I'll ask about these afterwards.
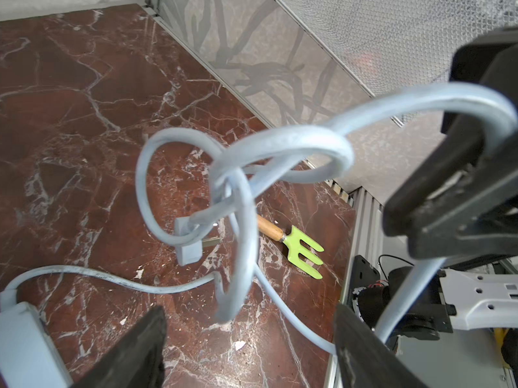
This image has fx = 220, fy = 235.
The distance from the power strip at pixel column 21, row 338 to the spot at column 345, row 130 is 284mm.
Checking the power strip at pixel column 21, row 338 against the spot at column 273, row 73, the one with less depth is the power strip at pixel column 21, row 338.
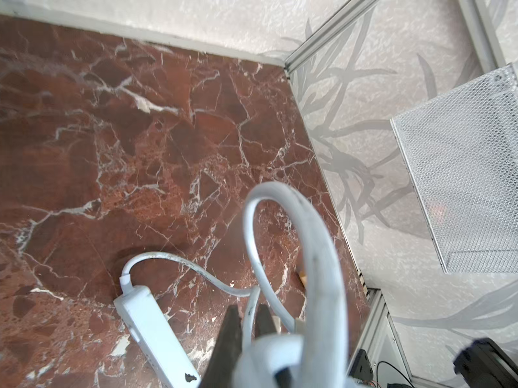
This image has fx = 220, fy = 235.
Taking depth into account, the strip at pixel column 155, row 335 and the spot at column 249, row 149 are 332mm apart.
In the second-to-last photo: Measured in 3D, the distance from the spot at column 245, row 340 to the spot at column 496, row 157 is 322mm.
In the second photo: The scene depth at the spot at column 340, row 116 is 660mm.
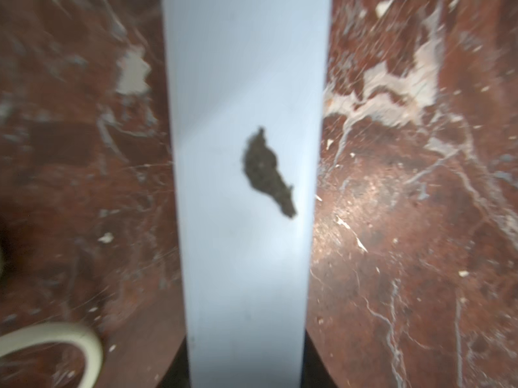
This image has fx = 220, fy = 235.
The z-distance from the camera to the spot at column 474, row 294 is 140mm.
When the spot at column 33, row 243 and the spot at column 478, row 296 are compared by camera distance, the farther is the spot at column 478, row 296.
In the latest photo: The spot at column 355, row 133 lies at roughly 113mm from the camera.
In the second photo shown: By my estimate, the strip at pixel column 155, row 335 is 229mm from the camera.
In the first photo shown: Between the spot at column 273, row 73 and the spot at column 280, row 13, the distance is 116mm.
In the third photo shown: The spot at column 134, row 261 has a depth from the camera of 116mm.
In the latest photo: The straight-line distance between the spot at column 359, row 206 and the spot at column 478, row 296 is 99mm.
